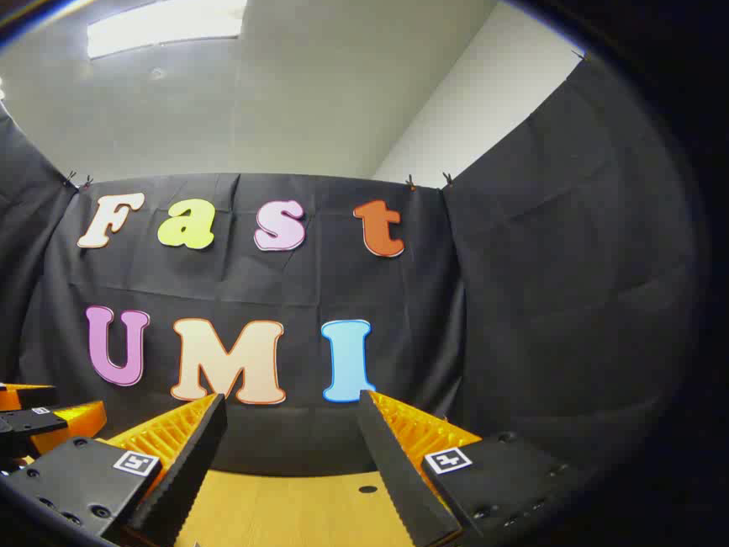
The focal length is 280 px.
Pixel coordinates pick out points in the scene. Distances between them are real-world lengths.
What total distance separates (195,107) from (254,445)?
261.6 cm

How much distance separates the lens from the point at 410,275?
103.1 centimetres

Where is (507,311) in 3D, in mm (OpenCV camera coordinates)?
(498, 140, 818)

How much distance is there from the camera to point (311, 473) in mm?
641

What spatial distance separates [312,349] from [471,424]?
0.676m

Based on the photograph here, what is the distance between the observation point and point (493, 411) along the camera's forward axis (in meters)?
0.728

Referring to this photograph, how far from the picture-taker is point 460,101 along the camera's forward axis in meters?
1.404

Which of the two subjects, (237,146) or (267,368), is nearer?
(267,368)

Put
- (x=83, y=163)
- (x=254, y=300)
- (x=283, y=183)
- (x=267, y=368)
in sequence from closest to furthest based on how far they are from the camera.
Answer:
1. (x=267, y=368)
2. (x=254, y=300)
3. (x=283, y=183)
4. (x=83, y=163)

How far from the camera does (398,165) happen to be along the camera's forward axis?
2.211 metres

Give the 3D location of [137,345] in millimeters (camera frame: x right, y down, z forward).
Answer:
(-720, 277, 614)

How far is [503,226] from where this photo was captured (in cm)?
89.5

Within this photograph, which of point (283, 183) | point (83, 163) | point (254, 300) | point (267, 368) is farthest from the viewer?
point (83, 163)

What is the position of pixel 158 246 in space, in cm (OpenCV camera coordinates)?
(-77.6, -12.2, 80.2)

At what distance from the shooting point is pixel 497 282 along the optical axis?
888 mm

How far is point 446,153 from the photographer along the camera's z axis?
5.127 ft

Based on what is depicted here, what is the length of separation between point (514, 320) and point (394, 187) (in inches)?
33.50

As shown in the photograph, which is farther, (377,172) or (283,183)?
(377,172)

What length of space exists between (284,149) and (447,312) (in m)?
2.225

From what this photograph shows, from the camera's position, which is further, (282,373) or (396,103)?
(396,103)

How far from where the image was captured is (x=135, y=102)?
1.178 meters

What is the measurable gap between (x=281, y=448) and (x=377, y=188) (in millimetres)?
1248

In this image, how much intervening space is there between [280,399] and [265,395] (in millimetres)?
49
